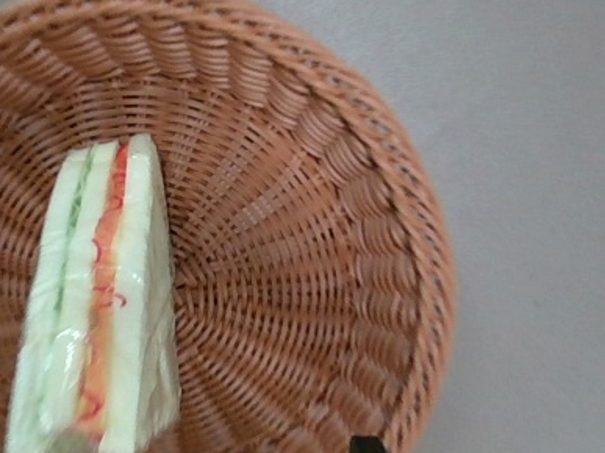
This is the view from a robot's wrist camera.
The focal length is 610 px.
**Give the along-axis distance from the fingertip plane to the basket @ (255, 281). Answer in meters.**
0.158

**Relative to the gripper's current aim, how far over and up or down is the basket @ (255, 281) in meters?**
right by 0.032, up by 0.010

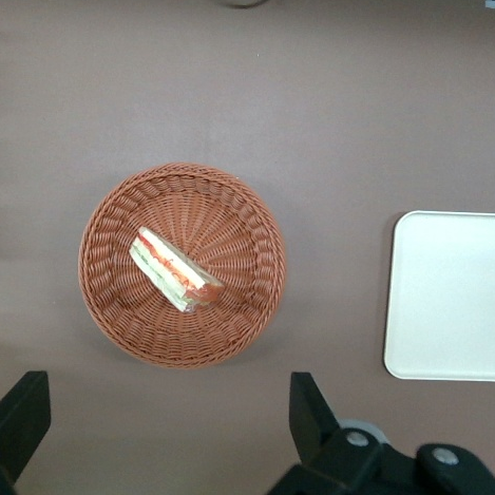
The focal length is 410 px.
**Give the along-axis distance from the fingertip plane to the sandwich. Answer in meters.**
0.362

